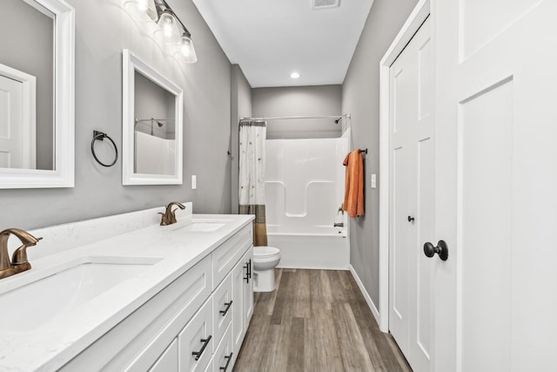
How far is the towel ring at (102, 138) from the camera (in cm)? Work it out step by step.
Endpoints: (104, 132), (104, 167)
True span ~ 15.0 cm
Apparent span = 167 - 132 = 35 px
Focal length ~ 260 px
Distance from the camera = focal length * true span / apparent span = 260 * 15.0 / 35 = 111.4 cm
